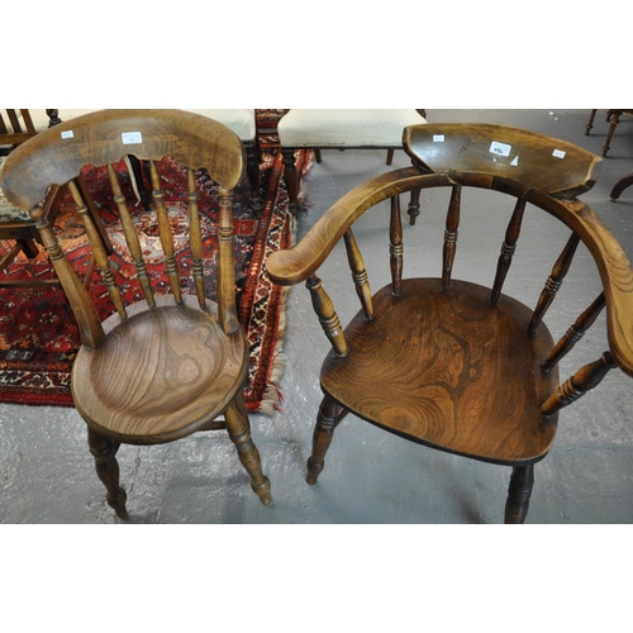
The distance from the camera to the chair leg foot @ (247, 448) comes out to 4.8 feet.
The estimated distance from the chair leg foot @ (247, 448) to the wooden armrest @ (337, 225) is 1.7 feet.
